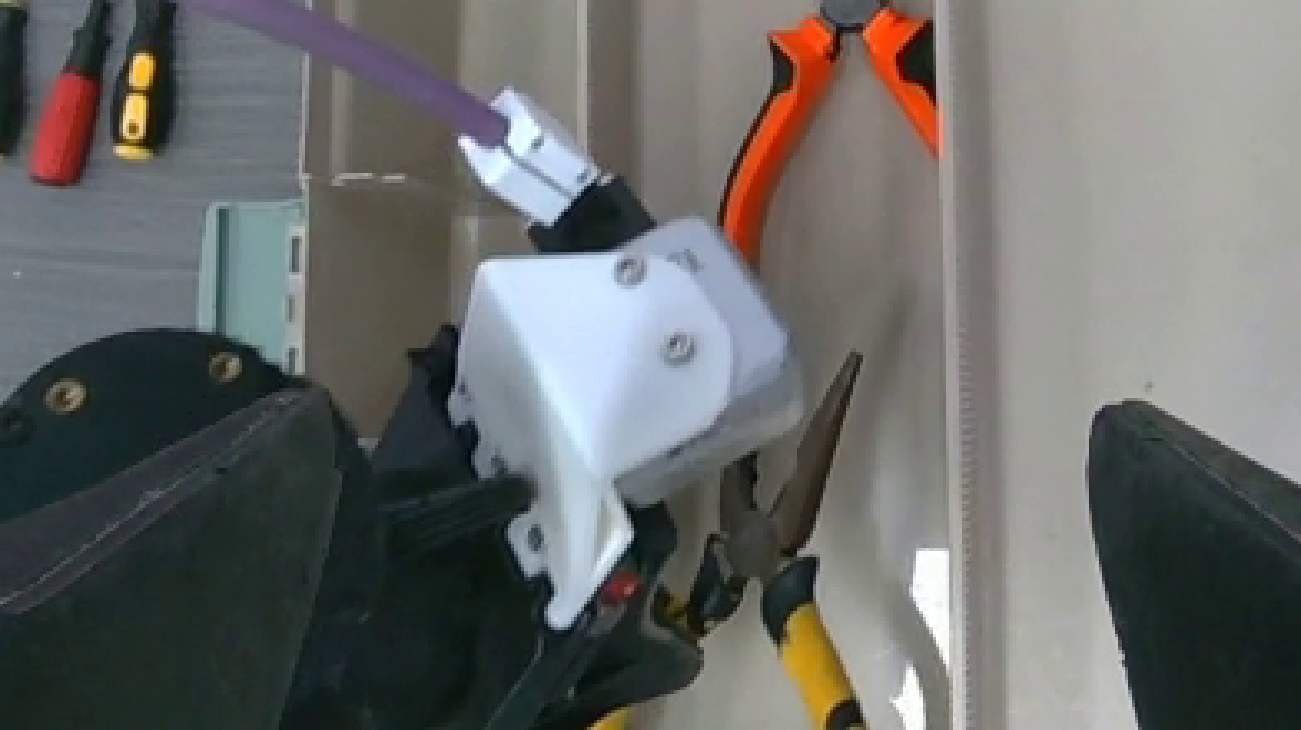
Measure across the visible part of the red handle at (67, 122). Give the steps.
True span ≈ 5.7 cm
Edge pixels: (53, 182), (80, 73)
Apparent span = √((80 − 53)² + (182 − 73)²) = 112 px
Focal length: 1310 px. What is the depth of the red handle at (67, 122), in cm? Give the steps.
Depth = focal length × true span ÷ apparent span = 1310 × 5.7 ÷ 112 = 66.7 cm
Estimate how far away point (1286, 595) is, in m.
0.097
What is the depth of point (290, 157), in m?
0.631
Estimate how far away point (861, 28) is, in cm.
41.4
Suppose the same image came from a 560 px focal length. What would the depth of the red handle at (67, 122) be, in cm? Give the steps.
Depth = focal length × true span ÷ apparent span = 560 × 5.7 ÷ 112 = 28.5 cm
